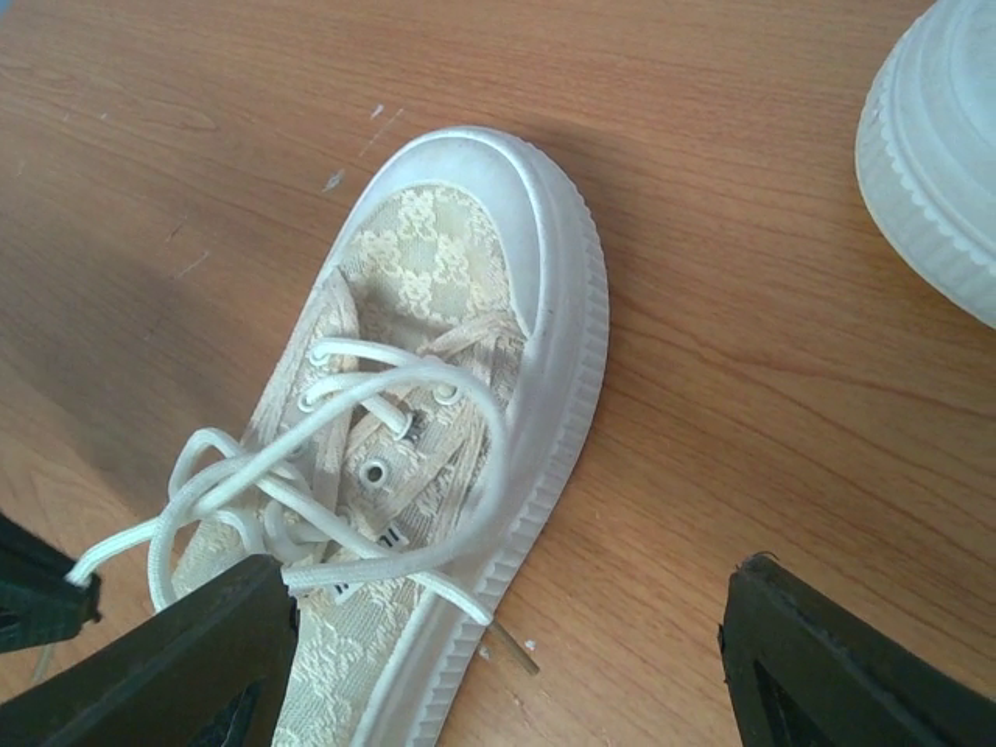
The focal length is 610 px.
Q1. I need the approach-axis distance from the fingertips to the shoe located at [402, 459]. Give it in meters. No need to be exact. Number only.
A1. 0.07

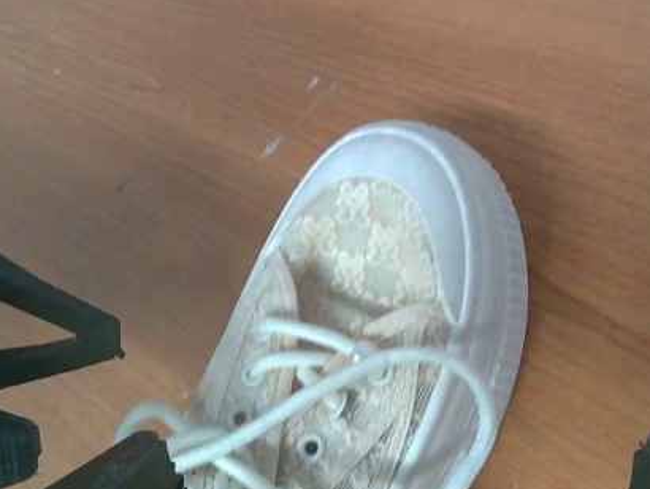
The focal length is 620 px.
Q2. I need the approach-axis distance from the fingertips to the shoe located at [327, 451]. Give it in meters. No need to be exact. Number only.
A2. 0.07

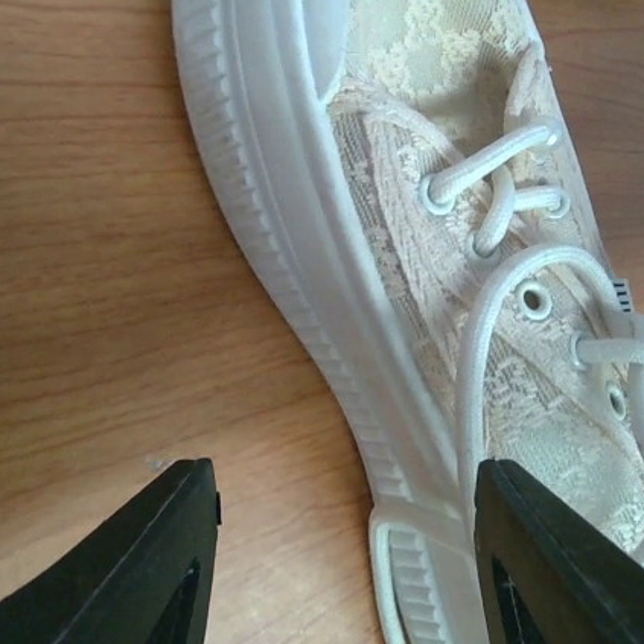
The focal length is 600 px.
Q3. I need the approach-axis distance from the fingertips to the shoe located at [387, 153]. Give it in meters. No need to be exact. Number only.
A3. 0.05

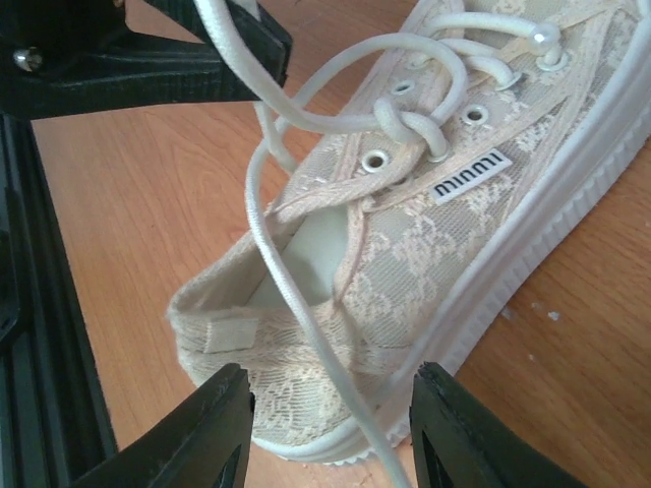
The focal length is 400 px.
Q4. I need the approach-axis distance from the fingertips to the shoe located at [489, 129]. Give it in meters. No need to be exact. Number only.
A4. 0.06

